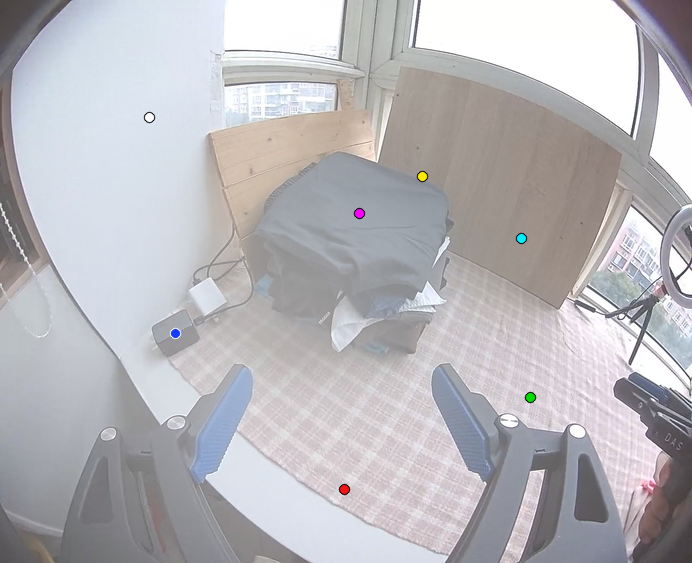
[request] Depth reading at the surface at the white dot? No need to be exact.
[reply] Approx. 21 cm.
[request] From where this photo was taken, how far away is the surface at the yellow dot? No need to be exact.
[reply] Approx. 54 cm.
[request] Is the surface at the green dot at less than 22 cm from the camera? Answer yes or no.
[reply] No.
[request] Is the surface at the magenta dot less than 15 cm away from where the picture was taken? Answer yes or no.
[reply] No.
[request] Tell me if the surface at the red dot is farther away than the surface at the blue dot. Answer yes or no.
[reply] No.
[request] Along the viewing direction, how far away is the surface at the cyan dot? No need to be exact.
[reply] Approx. 47 cm.
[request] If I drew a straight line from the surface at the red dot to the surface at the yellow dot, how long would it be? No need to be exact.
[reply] Approx. 59 cm.
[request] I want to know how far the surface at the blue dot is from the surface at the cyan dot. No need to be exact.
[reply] Approx. 66 cm.
